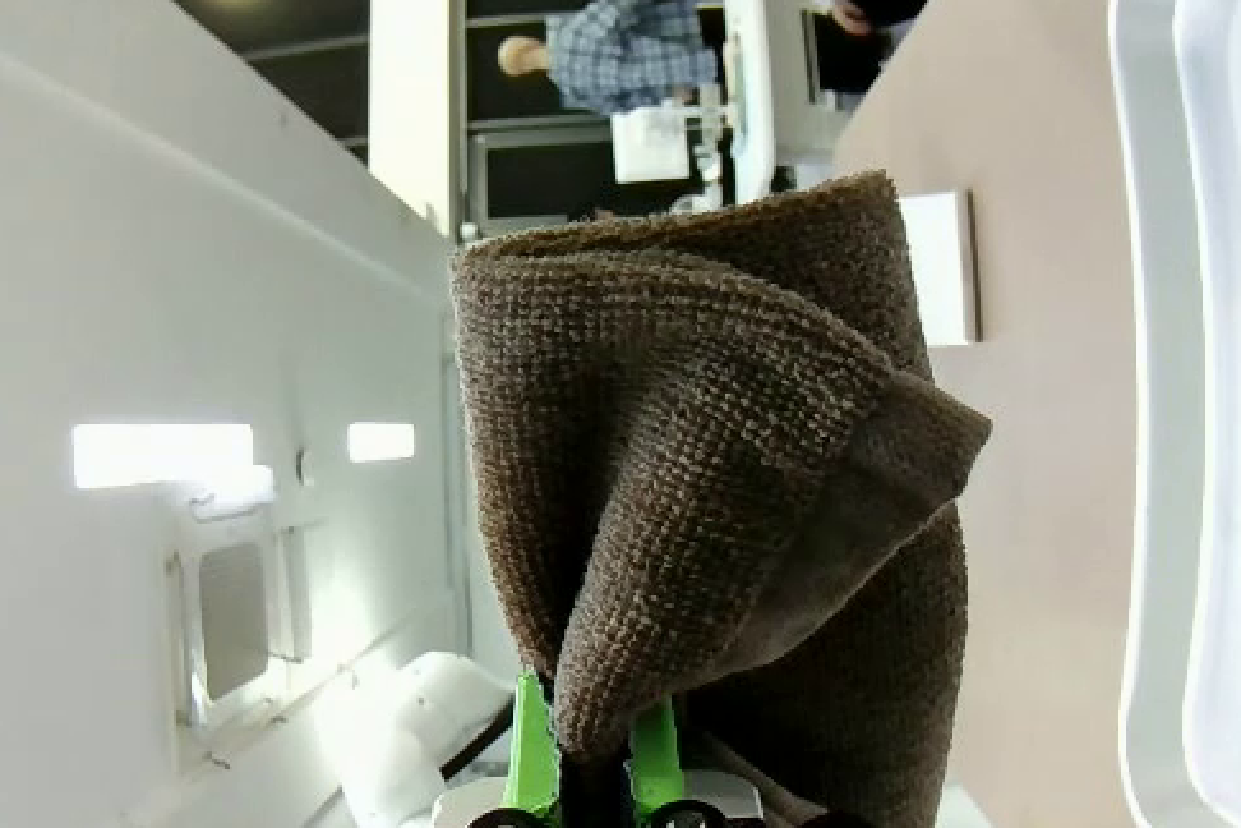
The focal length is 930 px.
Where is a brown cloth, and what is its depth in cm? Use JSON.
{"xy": [716, 438], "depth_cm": 11.4}
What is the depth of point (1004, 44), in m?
0.49
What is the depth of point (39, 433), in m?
2.12
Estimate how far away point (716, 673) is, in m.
0.12
